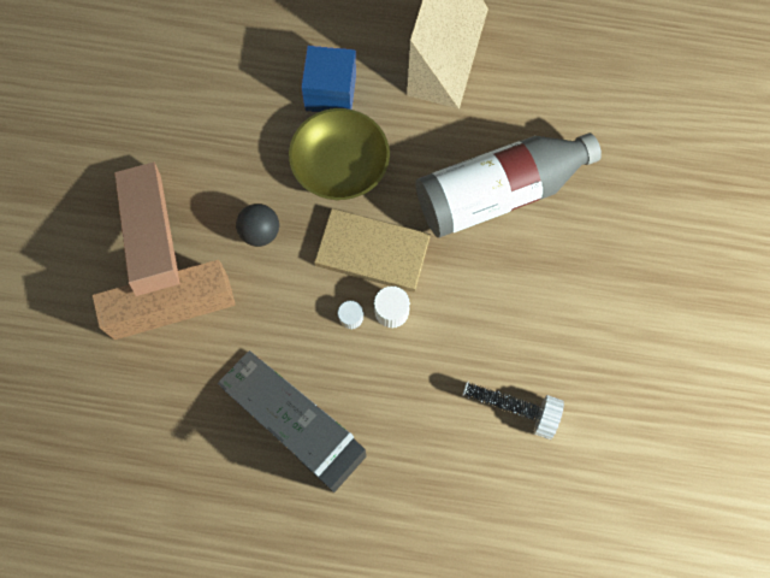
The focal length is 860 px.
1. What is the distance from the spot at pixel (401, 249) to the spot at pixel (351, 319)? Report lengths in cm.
8.7
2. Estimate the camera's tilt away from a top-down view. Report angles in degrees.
17
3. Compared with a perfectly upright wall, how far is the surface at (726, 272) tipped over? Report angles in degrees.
90
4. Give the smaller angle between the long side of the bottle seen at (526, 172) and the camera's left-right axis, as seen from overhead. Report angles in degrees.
22
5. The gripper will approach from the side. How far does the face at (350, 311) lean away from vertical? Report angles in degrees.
90
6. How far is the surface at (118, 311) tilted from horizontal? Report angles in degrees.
0
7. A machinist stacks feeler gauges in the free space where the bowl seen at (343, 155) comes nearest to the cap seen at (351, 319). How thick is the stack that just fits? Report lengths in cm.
10.3
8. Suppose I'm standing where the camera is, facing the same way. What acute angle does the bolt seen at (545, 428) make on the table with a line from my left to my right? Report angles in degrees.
19
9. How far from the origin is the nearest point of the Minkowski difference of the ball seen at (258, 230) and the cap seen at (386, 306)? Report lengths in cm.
11.8
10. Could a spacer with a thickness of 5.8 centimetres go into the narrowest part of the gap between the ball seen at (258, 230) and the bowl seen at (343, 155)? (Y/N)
N
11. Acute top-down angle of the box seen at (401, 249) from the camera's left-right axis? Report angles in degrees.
15
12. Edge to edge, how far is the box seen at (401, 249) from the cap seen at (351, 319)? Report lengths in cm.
2.9
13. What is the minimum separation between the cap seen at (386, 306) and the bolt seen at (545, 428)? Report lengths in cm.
8.5
